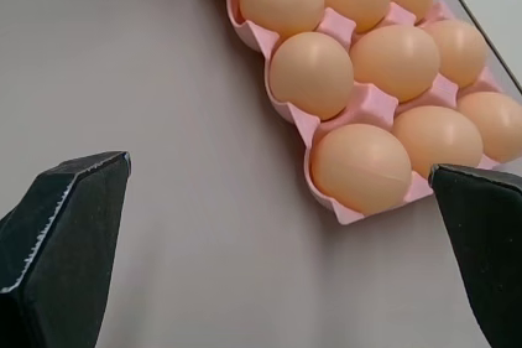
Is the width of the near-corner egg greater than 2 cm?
Yes.
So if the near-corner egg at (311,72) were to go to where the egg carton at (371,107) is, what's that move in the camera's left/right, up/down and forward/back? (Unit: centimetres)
right: 2.9, down: 1.4 and forward: 1.2
